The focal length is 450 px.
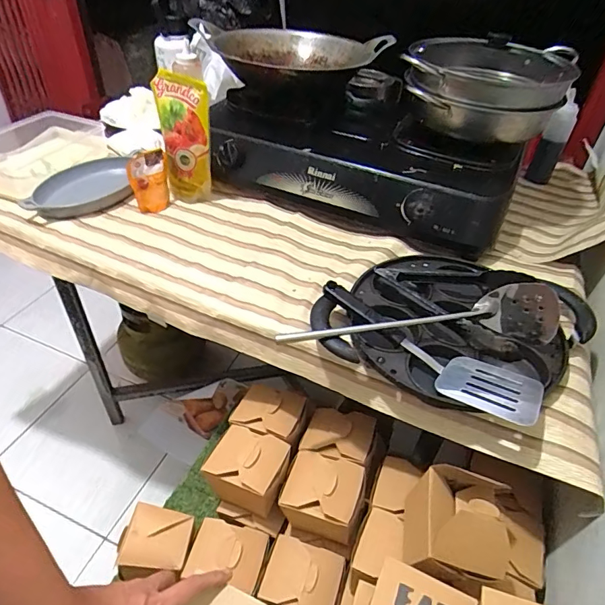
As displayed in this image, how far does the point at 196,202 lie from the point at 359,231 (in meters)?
0.312

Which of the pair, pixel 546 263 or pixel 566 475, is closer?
pixel 566 475

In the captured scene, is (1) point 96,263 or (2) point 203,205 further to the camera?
(2) point 203,205

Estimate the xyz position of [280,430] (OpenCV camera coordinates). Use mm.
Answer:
(-32, 185, 654)

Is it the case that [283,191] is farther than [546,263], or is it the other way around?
[283,191]

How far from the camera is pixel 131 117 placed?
3.367 ft

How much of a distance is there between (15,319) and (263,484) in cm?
144.6

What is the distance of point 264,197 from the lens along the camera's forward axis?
831 mm

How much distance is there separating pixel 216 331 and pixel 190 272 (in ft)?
0.371

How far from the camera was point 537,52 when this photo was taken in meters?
0.811

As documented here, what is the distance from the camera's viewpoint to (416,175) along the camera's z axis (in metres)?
0.728

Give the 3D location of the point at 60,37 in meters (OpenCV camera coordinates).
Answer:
(-0.868, -0.953, 1.619)

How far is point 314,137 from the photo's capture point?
856 millimetres

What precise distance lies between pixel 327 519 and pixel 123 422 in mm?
956

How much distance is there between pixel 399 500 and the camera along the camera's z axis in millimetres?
582

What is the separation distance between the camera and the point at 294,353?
1.958 ft

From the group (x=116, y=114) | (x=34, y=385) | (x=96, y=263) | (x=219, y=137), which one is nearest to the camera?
(x=96, y=263)

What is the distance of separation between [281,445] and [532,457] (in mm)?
317

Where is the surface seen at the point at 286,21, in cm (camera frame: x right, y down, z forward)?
(-4.3, -75.4, 120.9)

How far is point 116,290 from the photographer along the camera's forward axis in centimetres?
68.6

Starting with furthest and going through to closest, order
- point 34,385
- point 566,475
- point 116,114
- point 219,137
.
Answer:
point 34,385
point 116,114
point 219,137
point 566,475

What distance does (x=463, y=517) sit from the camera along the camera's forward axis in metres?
0.459

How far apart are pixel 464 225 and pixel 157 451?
104.2 centimetres
